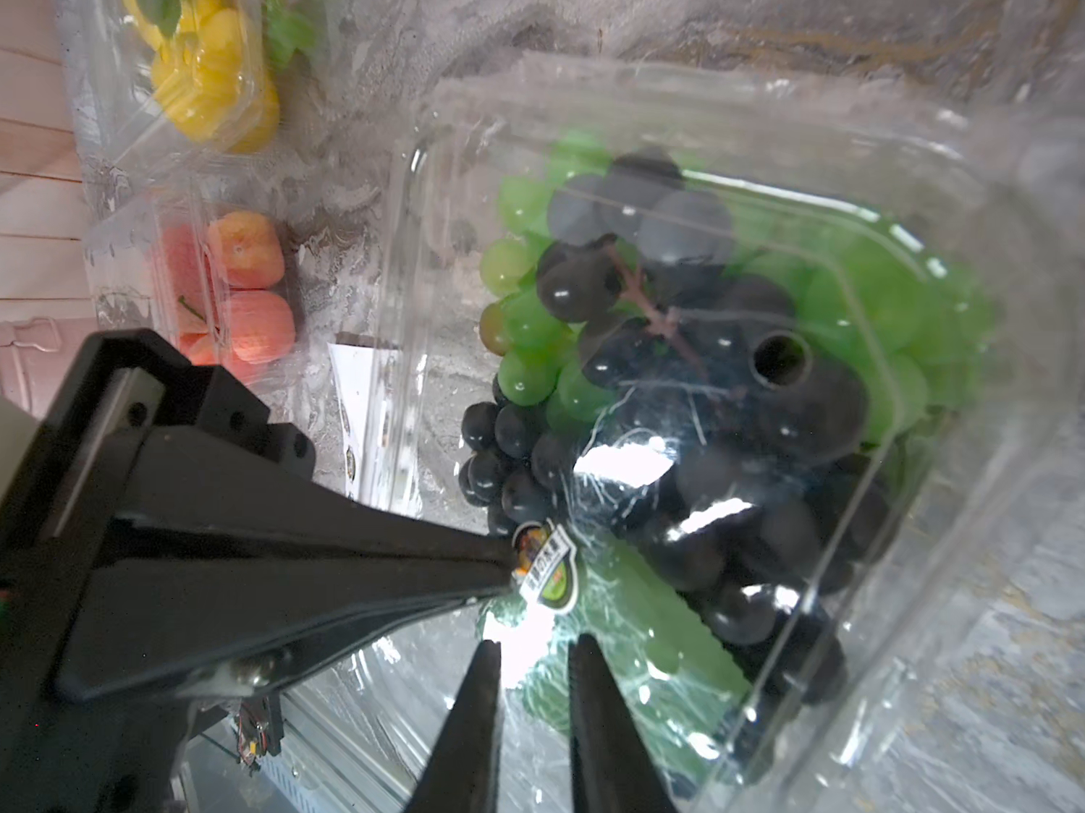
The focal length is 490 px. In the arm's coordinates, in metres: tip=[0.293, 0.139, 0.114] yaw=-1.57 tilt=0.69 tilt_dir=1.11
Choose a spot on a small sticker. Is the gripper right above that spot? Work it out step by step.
Small sticker: pixel (547, 565)
Spot straight below the gripper: (711, 496)
Offset right in the picture ≈ -0.017 m
Offset up in the picture ≈ 0.003 m
Picture right, in the arm's axes = (cos(yaw), sin(yaw)) = (cos(-1.57), sin(-1.57)) = (0.001, -1.000)
Picture up, in the arm's axes = (-sin(yaw), cos(yaw)) = (1.000, 0.001)
Move = offset right × picture right + offset up × picture up = -0.017 × (0.001, -1.000) + 0.003 × (1.000, 0.001) = (0.003, 0.017) m
New position = tip + move = (0.293, 0.139) + (0.003, 0.017) = (0.296, 0.156) m
Length of the move = √(0.003² + 0.017²) = 0.017 m
Lined up (within 0.02 m)? 0.017 < 0.02, so yes
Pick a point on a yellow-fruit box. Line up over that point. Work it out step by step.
Yellow-fruit box: pixel (205, 59)
Spot straight below the gripper: (711, 496)
Offset right in the picture ≈ -0.254 m
Offset up in the picture ≈ 0.178 m
Picture right, in the arm's axes = (cos(yaw), sin(yaw)) = (cos(-1.57), sin(-1.57)) = (0.001, -1.000)
Picture up, in the arm's axes = (-sin(yaw), cos(yaw)) = (1.000, 0.001)
Move = offset right × picture right + offset up × picture up = -0.254 × (0.001, -1.000) + 0.178 × (1.000, 0.001) = (0.178, 0.254) m
New position = tip + move = (0.293, 0.139) + (0.178, 0.254) = (0.471, 0.393) m
Length of the move = √(0.178² + 0.254²) = 0.310 m
Already lined up (within 0.02 m)? 0.310 ≥ 0.02, so no
